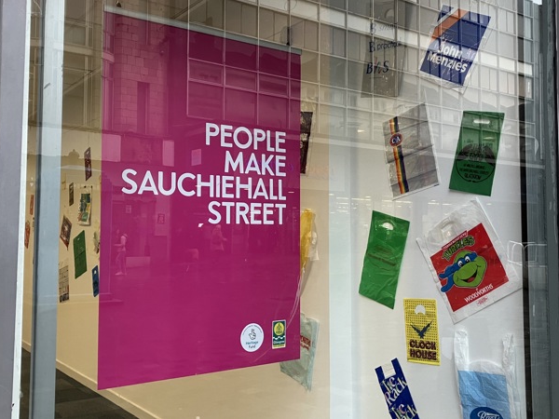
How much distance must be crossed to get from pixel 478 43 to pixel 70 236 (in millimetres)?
1748

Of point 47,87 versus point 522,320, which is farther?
point 522,320

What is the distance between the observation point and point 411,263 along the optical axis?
255 cm

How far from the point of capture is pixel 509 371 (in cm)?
215

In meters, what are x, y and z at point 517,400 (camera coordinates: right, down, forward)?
(0.86, 0.69, 2.10)

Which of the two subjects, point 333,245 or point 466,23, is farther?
point 333,245

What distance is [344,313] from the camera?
2831 millimetres

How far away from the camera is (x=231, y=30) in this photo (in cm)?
219

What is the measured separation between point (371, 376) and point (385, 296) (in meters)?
0.41

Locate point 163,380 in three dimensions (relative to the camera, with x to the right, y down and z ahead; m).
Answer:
(-0.40, 0.59, 2.00)

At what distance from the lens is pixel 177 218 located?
190 centimetres

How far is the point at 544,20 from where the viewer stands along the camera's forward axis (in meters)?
2.00

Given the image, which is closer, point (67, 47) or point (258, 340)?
point (67, 47)

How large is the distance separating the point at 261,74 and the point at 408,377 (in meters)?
1.46

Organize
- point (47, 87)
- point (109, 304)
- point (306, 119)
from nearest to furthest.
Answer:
1. point (47, 87)
2. point (109, 304)
3. point (306, 119)

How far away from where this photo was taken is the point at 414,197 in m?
2.55

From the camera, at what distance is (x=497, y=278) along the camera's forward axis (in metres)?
2.19

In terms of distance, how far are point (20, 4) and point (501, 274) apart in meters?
1.82

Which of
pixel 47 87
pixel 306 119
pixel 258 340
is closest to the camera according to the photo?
pixel 47 87

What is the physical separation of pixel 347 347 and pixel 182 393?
2.68 feet

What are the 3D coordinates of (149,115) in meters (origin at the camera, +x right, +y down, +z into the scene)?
(-0.40, -0.29, 1.80)

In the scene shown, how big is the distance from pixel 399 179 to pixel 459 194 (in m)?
0.33

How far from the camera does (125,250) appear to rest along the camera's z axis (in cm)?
177
